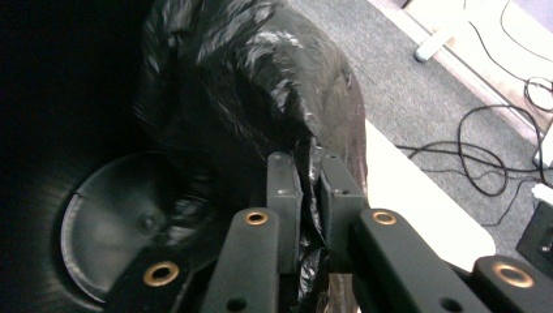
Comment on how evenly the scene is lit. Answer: The lighting is uneven, with the left side very dark and the right side much brighter.
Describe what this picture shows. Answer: A dark gripper holds a crumpled black plastic bag at the edge of a black bin, with grey carpet, a white flat surface and black cables beyond it.
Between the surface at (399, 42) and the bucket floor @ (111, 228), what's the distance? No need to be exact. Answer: about 1.6 meters
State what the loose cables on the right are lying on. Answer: The cables are lying mostly on the grey carpet.
